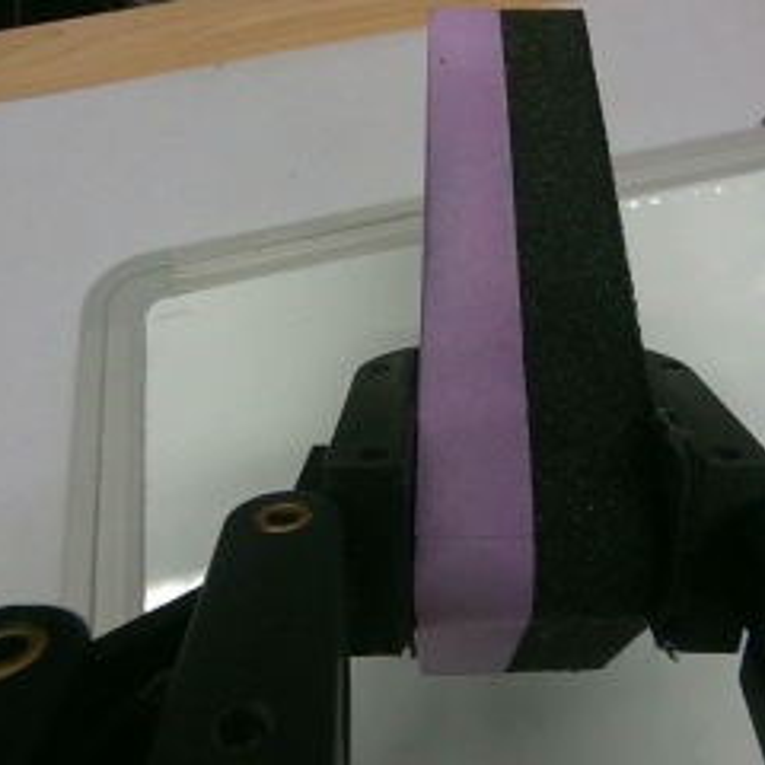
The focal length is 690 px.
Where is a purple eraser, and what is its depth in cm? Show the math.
Location: (473, 479)
Opposite edges: (422, 341), (521, 341)
Span in pixels = 521 − 422 = 99 px
Real span ≈ 1.1 cm
Depth = focal length × real span ÷ span in pixels = 690 × 1.1 ÷ 99 = 7.7 cm
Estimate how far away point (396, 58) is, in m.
0.27
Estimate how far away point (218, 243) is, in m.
0.20
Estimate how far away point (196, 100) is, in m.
0.26
